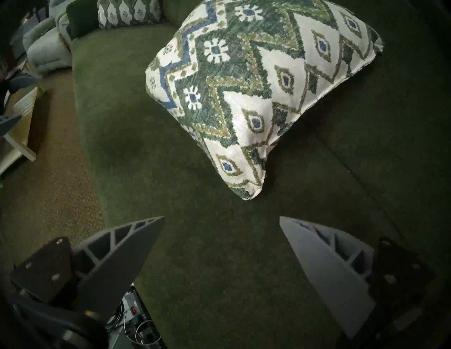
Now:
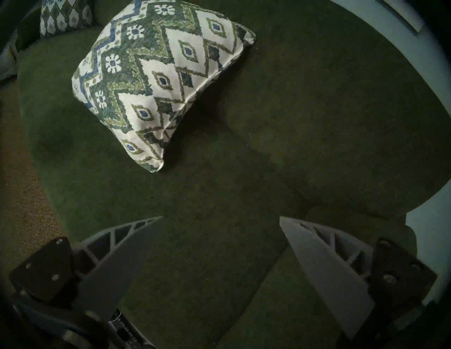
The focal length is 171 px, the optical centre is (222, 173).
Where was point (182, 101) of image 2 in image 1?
[298, 111]
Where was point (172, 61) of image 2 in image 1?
[302, 56]
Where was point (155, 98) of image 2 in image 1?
[273, 103]
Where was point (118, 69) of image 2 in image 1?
[225, 58]
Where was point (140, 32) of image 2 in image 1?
[257, 14]
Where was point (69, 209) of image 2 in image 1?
hidden
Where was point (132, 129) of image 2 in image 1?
[237, 142]
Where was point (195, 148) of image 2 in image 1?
[291, 171]
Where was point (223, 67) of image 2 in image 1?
[352, 73]
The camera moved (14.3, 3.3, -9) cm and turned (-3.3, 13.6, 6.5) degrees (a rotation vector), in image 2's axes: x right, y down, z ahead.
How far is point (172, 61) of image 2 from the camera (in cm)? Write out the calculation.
Same point in image 1: (302, 56)
Lens distortion: too large to triangulate
Depth ≈ 32.4 cm
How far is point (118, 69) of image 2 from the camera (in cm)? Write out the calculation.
Same point in image 1: (225, 58)
Lens distortion: too large to triangulate
Depth ≈ 31.5 cm
